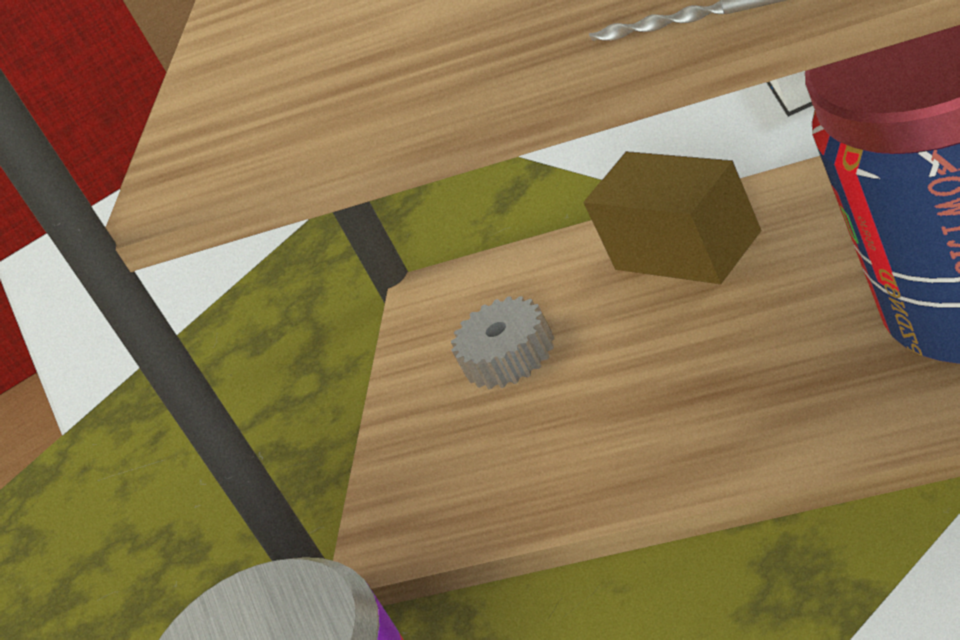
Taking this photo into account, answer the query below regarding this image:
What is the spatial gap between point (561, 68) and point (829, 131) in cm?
9.2

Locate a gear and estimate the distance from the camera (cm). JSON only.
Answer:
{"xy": [502, 342], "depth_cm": 69.1}

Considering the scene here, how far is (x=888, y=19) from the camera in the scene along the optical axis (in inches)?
19.10

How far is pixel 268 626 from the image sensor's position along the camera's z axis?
0.467 meters

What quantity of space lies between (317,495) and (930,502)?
23.2 cm

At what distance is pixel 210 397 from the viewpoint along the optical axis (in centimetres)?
58.8

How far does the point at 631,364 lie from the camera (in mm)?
673

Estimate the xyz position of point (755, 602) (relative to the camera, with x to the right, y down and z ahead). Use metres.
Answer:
(0.083, 0.085, 0.578)

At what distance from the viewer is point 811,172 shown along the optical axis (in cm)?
71.5

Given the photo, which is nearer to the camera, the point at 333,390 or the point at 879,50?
the point at 879,50

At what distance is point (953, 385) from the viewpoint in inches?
23.63

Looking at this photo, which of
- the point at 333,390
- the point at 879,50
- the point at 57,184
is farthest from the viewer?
the point at 333,390

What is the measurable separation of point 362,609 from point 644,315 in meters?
0.256

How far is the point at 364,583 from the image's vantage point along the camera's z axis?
1.544 feet

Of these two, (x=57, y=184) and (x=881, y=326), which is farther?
(x=881, y=326)

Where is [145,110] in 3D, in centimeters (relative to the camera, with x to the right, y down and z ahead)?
(-46.0, -28.8, 264.3)

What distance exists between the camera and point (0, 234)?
8.672 feet

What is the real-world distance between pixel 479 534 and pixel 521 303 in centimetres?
10.3
